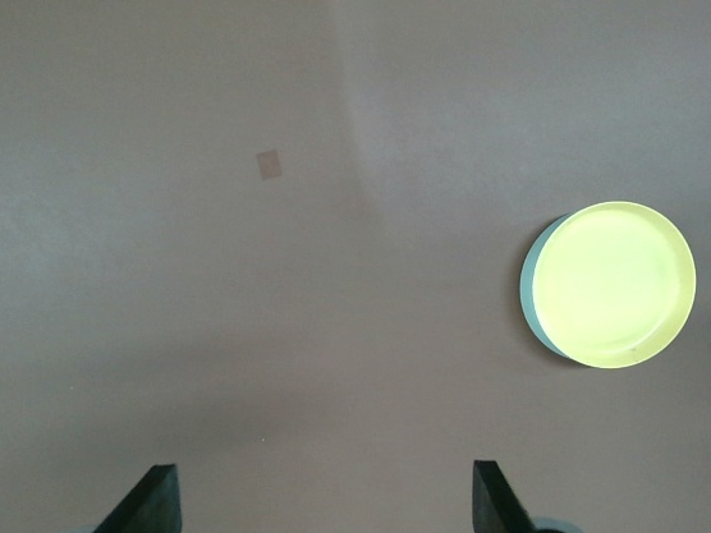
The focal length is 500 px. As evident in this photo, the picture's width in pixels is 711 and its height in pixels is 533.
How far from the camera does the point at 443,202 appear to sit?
1.854 ft

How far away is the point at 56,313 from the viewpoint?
56.2 centimetres

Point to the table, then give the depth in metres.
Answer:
[203, 293], 0.565 metres

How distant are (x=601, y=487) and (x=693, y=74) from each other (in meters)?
0.496

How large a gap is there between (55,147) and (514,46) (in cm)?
52.2

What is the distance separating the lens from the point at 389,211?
0.564 m

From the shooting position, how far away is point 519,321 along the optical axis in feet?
1.890

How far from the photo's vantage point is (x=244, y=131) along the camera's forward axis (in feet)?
1.821

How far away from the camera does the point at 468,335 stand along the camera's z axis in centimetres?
57.5

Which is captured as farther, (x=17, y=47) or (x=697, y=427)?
(x=697, y=427)

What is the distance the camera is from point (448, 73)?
55.6 cm

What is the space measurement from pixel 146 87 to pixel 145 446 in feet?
1.343

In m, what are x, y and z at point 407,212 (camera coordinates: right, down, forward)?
(0.059, -0.061, 0.565)

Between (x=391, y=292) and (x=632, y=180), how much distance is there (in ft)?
1.003

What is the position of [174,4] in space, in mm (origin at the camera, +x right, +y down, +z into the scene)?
(-196, -284, 545)

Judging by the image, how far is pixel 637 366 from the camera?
58.3cm

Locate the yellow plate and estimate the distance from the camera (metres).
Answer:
(620, 285), 0.566 metres

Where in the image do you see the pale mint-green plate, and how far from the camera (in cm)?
(533,293), 54.8 cm
